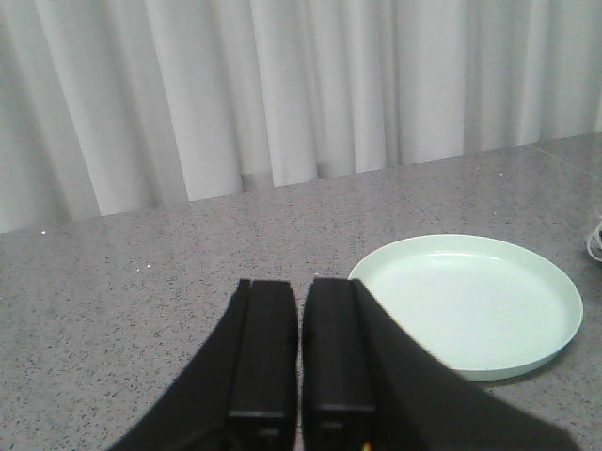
Pixel <262, 422> lies at roughly 7.0 cm from the camera.
Of the two, pixel <284, 232> and pixel <33, 389>, the farther is pixel <284, 232>.
Relative to the camera, pixel <410, 325> is deeper than pixel <273, 344> by 29.8 cm.
Between pixel <45, 24> and pixel <435, 132>, the one that comes first in depth is pixel <45, 24>.
